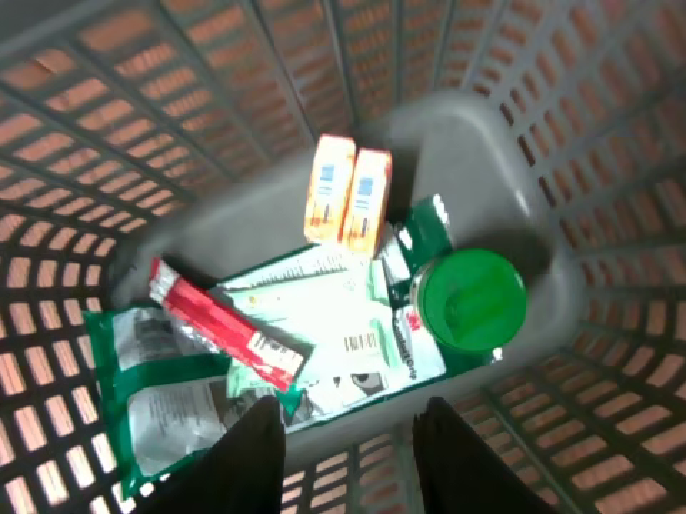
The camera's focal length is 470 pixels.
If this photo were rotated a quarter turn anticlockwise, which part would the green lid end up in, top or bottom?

Top

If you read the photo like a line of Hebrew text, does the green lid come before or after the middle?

Before

